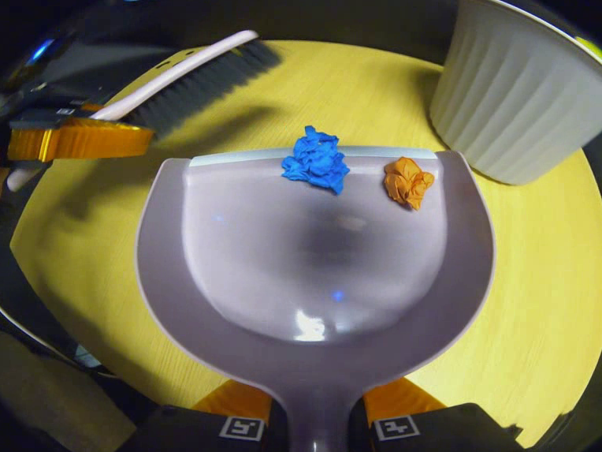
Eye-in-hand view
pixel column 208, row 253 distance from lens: 160 millimetres
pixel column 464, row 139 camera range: 197 millimetres
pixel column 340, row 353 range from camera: 120 millimetres
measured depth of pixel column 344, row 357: 115 millimetres
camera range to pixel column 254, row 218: 166 millimetres
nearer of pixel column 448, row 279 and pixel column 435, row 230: pixel column 448, row 279
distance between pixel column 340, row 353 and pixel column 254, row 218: 110 millimetres
